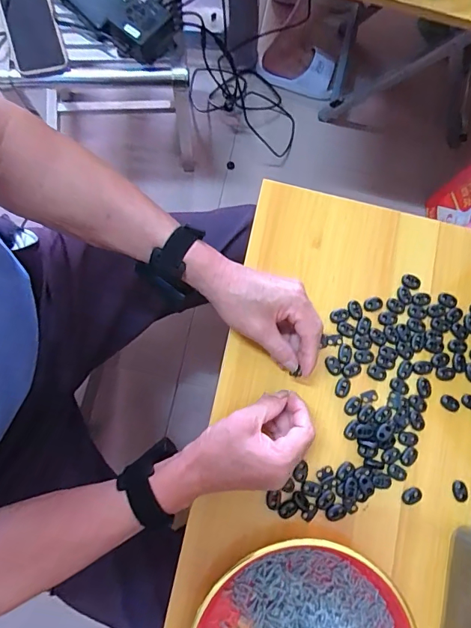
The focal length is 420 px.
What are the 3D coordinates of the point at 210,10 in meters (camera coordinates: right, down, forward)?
(-0.058, -0.702, 0.978)

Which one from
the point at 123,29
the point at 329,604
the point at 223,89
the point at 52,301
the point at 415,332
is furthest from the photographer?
the point at 223,89

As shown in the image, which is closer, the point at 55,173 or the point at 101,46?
the point at 55,173

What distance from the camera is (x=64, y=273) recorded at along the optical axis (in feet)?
1.770

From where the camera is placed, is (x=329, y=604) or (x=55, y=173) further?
(x=329, y=604)

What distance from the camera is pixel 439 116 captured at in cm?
98.2

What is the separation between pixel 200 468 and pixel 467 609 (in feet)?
1.004

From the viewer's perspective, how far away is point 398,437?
0.439 m

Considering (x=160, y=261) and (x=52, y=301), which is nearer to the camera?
(x=160, y=261)

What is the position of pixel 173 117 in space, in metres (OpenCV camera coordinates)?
(-0.128, -0.407, 0.877)

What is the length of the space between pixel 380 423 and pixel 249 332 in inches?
6.87

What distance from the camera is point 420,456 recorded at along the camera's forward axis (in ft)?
1.426

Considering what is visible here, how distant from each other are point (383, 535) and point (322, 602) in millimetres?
88

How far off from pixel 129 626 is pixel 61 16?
2.788 feet

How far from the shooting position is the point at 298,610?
0.396 metres

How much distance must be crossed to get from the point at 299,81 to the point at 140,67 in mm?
444

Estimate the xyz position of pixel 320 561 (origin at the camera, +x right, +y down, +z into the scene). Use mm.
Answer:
(86, 250, 415)

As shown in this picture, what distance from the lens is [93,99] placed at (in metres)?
0.845

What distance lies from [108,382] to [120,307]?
1.320 feet

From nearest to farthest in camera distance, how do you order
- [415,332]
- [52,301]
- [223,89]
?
1. [415,332]
2. [52,301]
3. [223,89]

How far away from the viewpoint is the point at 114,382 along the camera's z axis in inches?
35.84

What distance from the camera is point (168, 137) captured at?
909mm

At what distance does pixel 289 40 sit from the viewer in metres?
0.928
